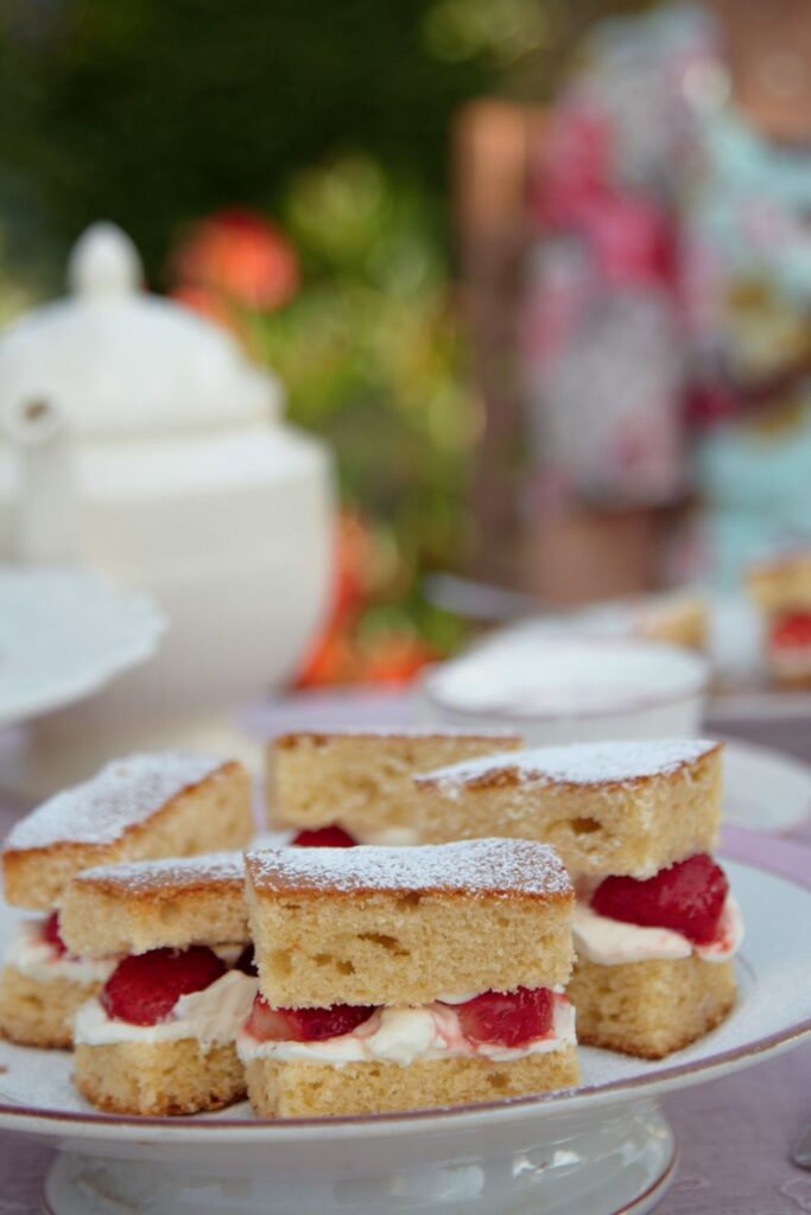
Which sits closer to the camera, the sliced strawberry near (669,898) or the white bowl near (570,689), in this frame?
The sliced strawberry
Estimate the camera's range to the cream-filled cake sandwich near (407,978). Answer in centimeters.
About 56.9 cm
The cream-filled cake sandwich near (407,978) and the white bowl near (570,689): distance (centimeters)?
About 33.3 cm
